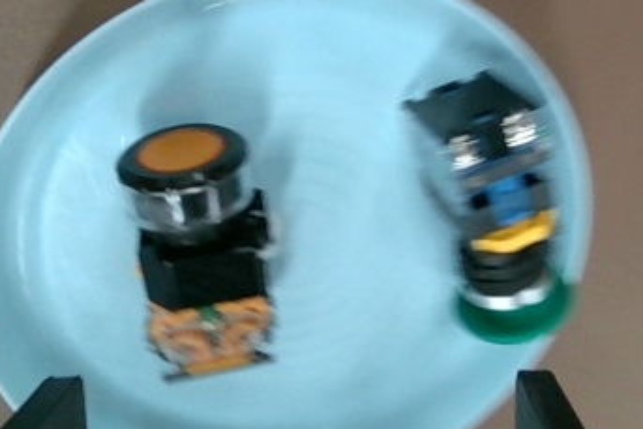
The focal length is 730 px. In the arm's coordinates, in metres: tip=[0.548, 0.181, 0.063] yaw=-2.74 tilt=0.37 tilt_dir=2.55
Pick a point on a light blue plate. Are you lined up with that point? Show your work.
Light blue plate: at (300, 57)
Going straight down, the gripper lands at: (270, 224)
Error right in the image ≈ 0.012 m
Error up in the image ≈ 0.055 m
Image right, in the arm's axes = (cos(yaw), sin(yaw)) = (cos(-2.74), sin(-2.74)) = (-0.920, -0.391)
Image up, in the arm's axes = (-sin(yaw), cos(yaw)) = (0.391, -0.920)
Move = error right × image right + error up × image up = 0.012 × (-0.920, -0.391) + 0.055 × (0.391, -0.920) = (0.010, -0.055) m
New position = tip + move = (0.548, 0.181) + (0.010, -0.055) = (0.558, 0.126) m
Length of the move = √(0.010² + (-0.055)²) = 0.056 m
Lined up (within 0.02 m)? 0.056 ≥ 0.02, so no
